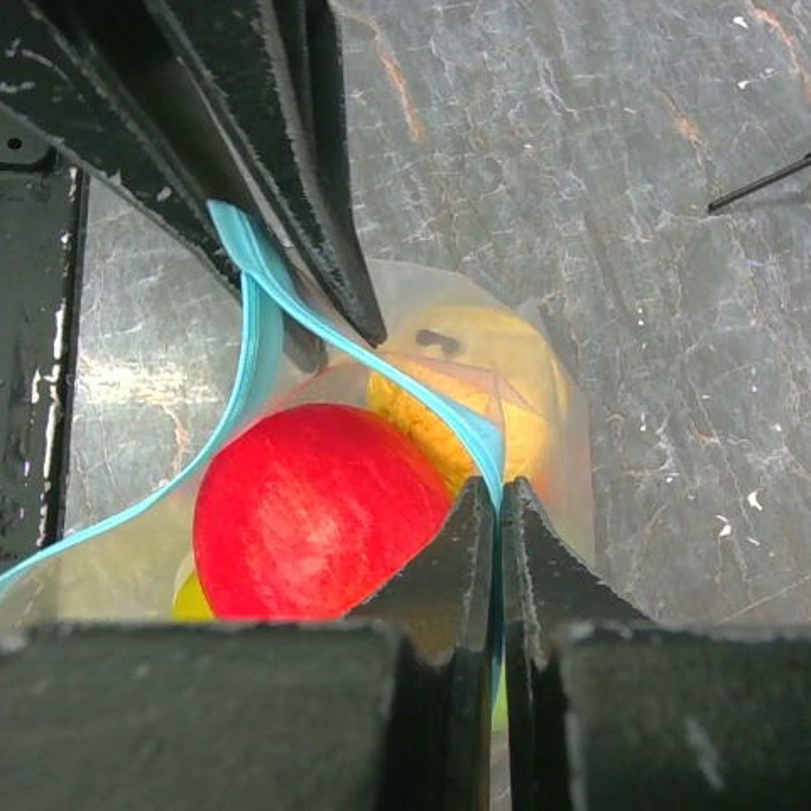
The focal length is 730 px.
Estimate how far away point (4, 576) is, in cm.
30.6
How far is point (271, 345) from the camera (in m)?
0.164
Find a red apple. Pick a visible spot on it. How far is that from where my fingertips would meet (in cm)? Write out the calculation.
Where the fingertips would meet: pixel (499, 490), depth: about 15.0 cm
Red apple: pixel (323, 502), depth: about 18.7 cm
Forward = object depth - fingertip depth = 18.7 - 15.0 = 3.7 cm
Right of the fingertips: about -4.5 cm
Down from the fingertips: about 0.7 cm
Distance = sqrt(forward^2 + right^2 + down^2) = sqrt(3.7^2 + (-4.5)^2 + 0.7^2) = 5.9 cm
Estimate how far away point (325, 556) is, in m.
0.184
